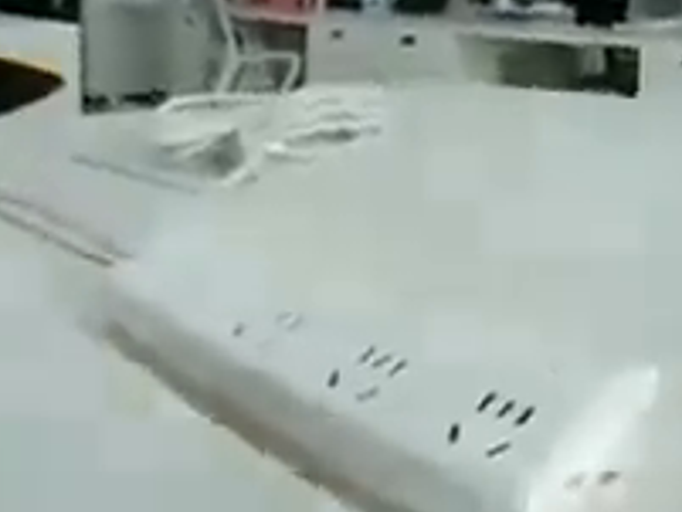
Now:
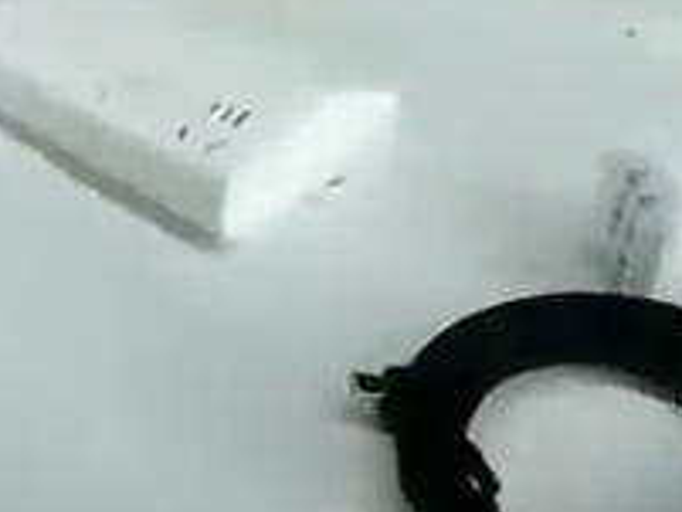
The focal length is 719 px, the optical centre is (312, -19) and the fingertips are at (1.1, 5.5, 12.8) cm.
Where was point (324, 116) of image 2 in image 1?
[599, 408]
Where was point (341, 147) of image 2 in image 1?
[614, 440]
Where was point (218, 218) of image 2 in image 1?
out of view
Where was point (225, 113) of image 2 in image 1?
[503, 408]
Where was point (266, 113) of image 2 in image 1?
[547, 407]
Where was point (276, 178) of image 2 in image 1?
[555, 481]
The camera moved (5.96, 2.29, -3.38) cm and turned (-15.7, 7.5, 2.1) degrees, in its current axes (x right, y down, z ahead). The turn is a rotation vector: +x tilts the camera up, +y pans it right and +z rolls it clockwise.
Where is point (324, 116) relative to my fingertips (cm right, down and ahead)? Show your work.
In image 1: (599, 408)
Lens distortion: too large to triangulate
Estimated depth ≈ 23.9 cm
Right of the camera = (x - centre x) × depth / focal length = (324 - 312) × 23.9 / 719 = 0.4 cm
Down from the camera = (y - centre y) × depth / focal length = (116 - (-19)) × 23.9 / 719 = 4.5 cm
From the fingertips = (right, down, depth) - fingertips = (0.4, 4.5, 23.9) - (1.1, 5.5, 12.8) = (-0.7, -1.0, 11.1) cm
Is that point where the fingertips would close? no
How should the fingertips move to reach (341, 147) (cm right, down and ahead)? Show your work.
In image 1: (614, 440)
Lens distortion: too large to triangulate
Estimated depth ≈ 25.0 cm
Right of the camera = (x - centre x) × depth / focal length = (341 - 312) × 25.0 / 719 = 1.0 cm
Down from the camera = (y - centre y) × depth / focal length = (147 - (-19)) × 25.0 / 719 = 5.8 cm
From the fingertips = (right, down, depth) - fingertips = (1.0, 5.8, 25.0) - (1.1, 5.5, 12.8) = (-0.1, 0.3, 12.2) cm
Is that point where the fingertips would close? no
